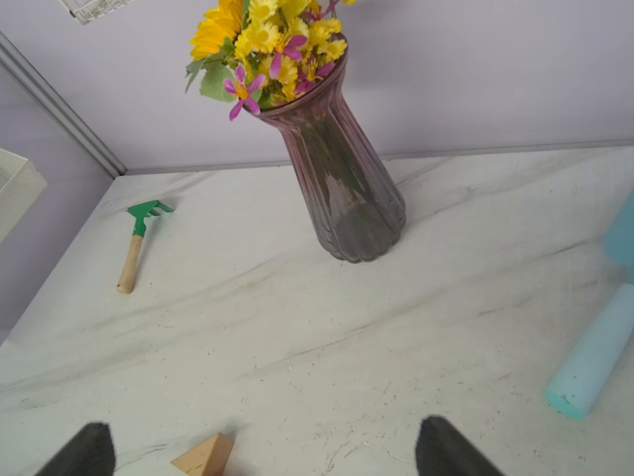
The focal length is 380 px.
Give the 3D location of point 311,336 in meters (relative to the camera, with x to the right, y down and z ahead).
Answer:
(-0.009, 0.096, 0.418)

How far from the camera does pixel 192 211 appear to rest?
62.2 cm

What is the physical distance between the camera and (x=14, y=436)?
48.7 centimetres

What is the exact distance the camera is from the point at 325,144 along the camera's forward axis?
0.34 m

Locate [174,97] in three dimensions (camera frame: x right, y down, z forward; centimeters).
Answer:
(-23.5, -21.5, 59.4)

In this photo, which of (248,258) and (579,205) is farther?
(248,258)

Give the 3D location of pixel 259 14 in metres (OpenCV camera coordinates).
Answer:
(-0.040, -0.140, 0.250)

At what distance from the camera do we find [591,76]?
39.7cm

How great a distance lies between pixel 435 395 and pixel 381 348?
59mm

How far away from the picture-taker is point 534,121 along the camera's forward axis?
44.7 cm

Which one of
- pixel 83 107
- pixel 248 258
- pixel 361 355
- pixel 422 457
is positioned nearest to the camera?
pixel 422 457

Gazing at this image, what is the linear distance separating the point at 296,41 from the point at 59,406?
532 mm

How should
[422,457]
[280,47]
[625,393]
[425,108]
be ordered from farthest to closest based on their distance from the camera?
[425,108] > [625,393] > [280,47] > [422,457]

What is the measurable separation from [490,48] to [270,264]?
32.2 centimetres

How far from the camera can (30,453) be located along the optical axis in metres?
0.46

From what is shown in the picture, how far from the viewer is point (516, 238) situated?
1.317ft

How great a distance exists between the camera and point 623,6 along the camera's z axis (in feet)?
1.14

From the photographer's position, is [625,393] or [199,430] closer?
[625,393]

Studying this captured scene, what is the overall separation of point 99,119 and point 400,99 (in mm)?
590

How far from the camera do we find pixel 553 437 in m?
0.31

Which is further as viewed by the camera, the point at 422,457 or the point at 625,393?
the point at 625,393

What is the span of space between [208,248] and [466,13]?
408 millimetres

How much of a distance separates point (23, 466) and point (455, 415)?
519 mm
